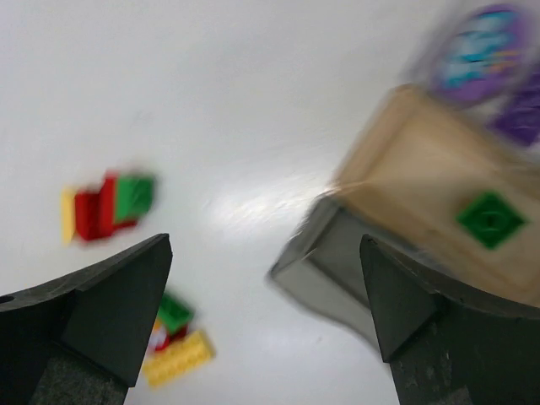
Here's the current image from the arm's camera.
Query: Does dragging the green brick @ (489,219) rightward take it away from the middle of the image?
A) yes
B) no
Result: A
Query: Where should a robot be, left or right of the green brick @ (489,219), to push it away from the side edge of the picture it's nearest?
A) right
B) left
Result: A
